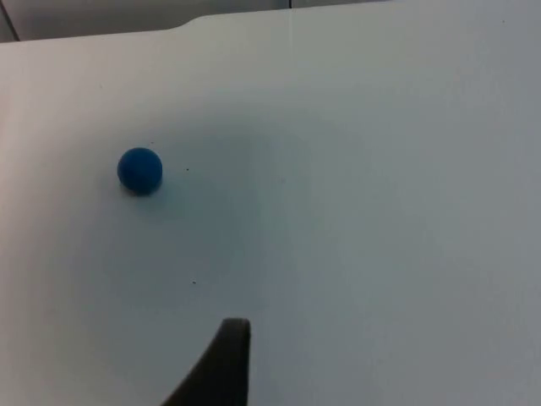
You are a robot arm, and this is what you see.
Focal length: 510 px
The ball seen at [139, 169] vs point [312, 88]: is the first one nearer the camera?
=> Yes
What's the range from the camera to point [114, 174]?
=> I'd say 53.3 cm.
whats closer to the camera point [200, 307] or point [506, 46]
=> Pretty sure it's point [200, 307].
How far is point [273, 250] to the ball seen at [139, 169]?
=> 14.7 cm
